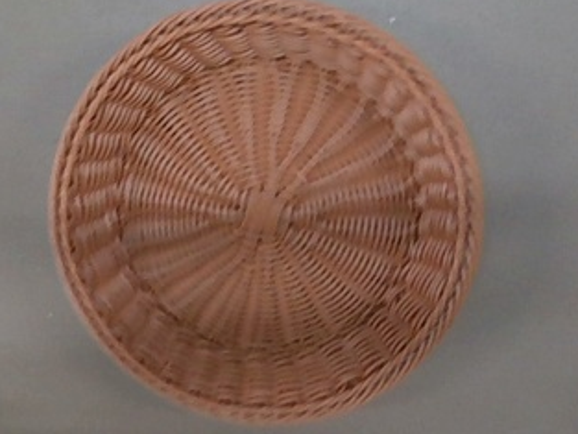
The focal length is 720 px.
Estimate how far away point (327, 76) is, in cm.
49.3
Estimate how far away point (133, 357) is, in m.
0.522
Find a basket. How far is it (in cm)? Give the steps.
Position in the image: (266, 229)
Endpoints: (50, 209), (481, 209)
Span in pixels = 481 - 50 = 431 px
Real span ≈ 28.8 cm
Distance = focal length · real span / span in pixels = 720 · 28.8 / 431 = 48.1 cm
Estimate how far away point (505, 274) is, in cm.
53.2
